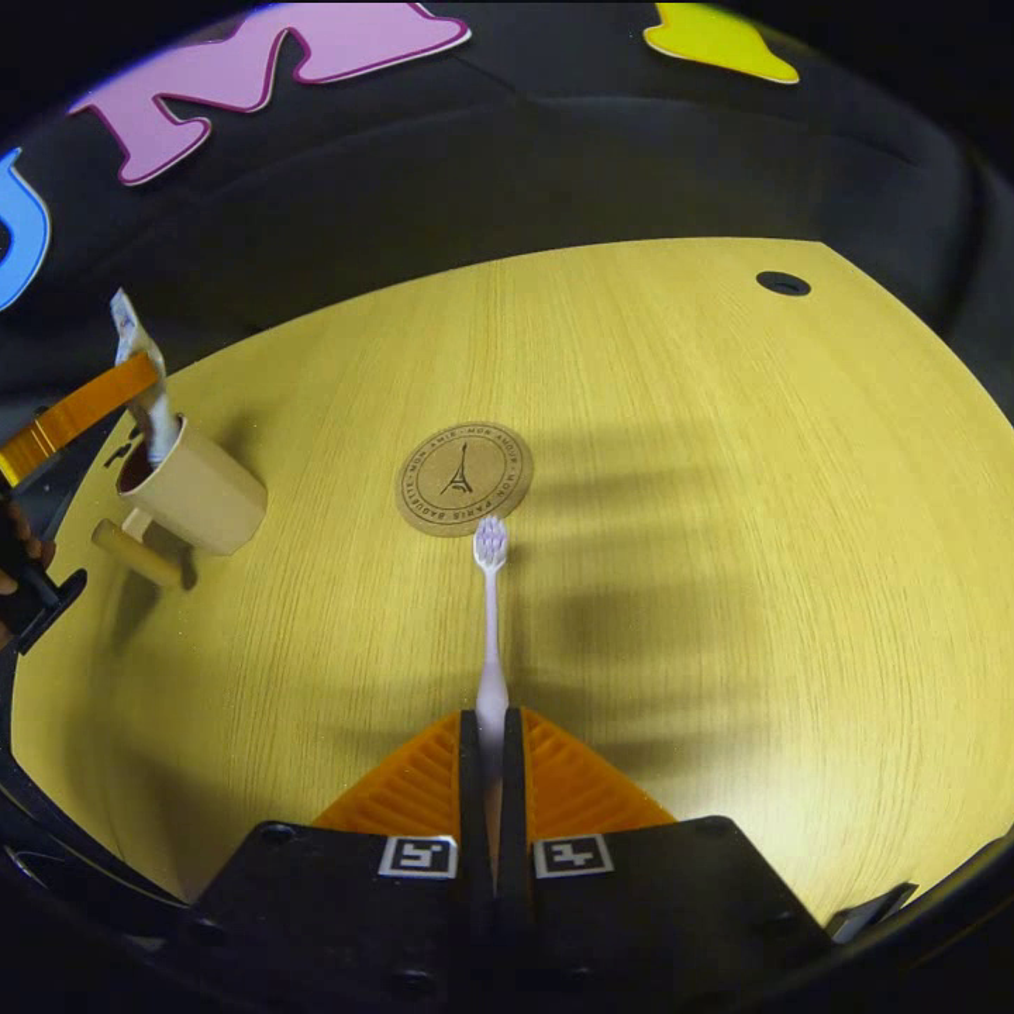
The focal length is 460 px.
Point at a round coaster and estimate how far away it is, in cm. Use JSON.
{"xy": [466, 469], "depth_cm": 28.2}
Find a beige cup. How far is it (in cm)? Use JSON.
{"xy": [197, 495], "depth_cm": 26.0}
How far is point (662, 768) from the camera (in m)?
0.158
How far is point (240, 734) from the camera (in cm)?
22.4
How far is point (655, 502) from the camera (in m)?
0.230
